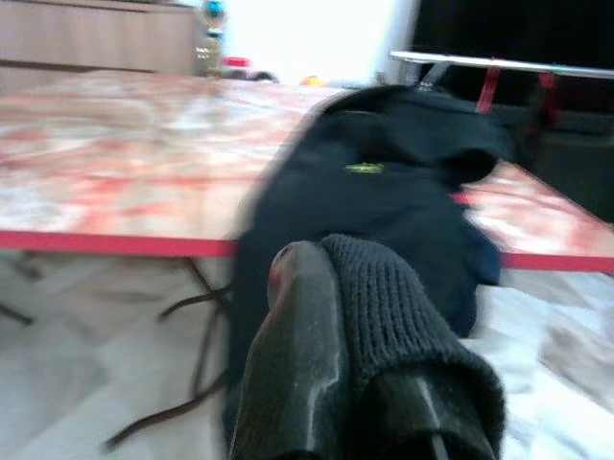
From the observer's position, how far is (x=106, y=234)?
0.313 metres

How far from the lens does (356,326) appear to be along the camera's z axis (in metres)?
0.065

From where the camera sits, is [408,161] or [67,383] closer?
[408,161]

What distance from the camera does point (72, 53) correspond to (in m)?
1.042

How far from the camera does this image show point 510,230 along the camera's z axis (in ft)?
1.225

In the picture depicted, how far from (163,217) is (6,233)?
11.8 cm

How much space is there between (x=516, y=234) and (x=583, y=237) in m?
0.072

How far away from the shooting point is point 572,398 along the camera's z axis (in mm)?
1082

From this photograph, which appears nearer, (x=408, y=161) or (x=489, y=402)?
(x=489, y=402)

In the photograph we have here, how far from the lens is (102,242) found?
0.312 meters

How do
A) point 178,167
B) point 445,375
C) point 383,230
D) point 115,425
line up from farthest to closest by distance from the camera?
point 115,425
point 178,167
point 383,230
point 445,375

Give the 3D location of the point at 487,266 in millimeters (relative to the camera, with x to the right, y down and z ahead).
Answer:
(134, 27, 290)

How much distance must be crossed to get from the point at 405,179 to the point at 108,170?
0.319 metres

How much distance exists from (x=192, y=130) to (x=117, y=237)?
0.302 metres

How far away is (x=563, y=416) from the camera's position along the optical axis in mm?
1029

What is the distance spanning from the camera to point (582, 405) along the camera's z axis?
1.062m

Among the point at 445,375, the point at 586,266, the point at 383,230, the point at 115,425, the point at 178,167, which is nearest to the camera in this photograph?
the point at 445,375

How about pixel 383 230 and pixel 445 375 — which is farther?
pixel 383 230

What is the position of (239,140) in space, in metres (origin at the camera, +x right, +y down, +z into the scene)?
(-0.100, -0.129, 0.549)

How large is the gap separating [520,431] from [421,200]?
0.977m

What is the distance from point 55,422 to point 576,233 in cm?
105.3

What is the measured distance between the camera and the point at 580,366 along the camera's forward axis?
1189 millimetres

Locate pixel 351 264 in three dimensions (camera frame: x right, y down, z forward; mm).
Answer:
(8, 6, 73)
